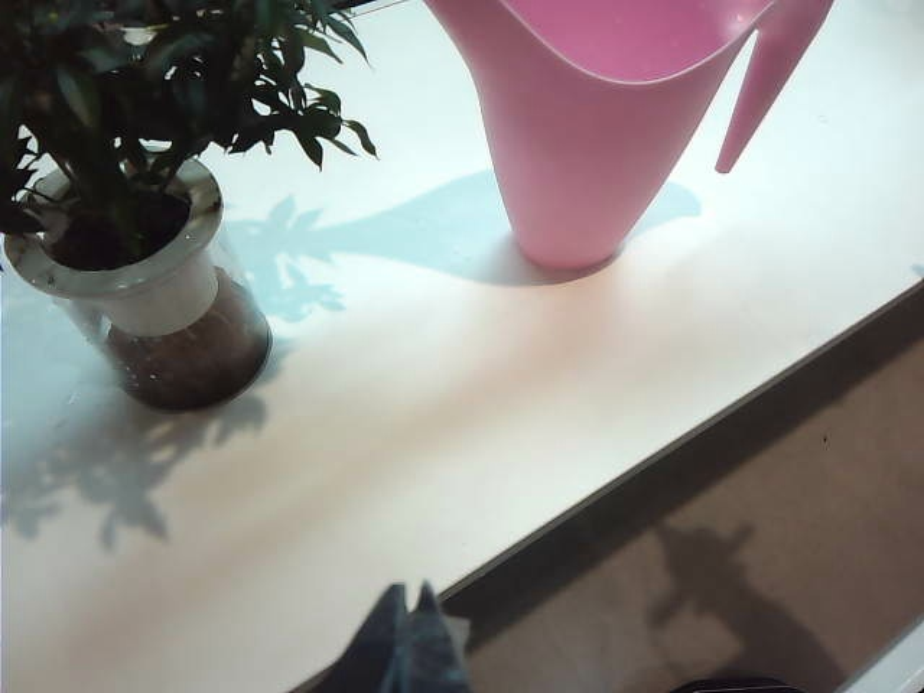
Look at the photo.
To center on the potted plant near 137,186, the arm must translate left.
Along where the gripper points, the separation between its tips and the potted plant near 137,186 is 288mm.
In the left-right direction, the watering can near 592,146 is displaced from the claw by 74mm to the right.
The gripper's remaining advance to be level with the watering can near 592,146 is 322mm.
